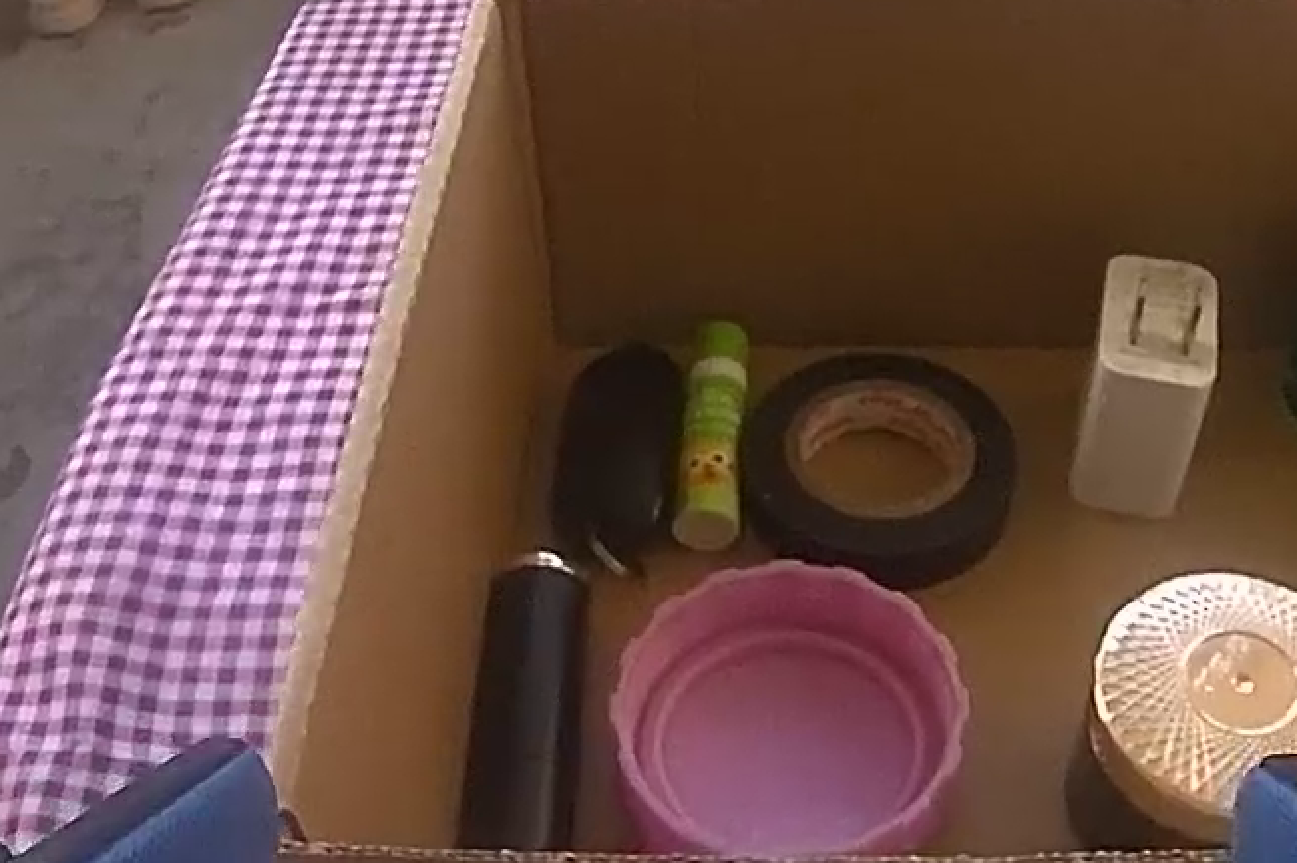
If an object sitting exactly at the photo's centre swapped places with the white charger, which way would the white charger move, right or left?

Left.

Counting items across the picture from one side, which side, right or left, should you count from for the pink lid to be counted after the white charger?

Right.

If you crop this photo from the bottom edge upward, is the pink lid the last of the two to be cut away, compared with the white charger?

No.

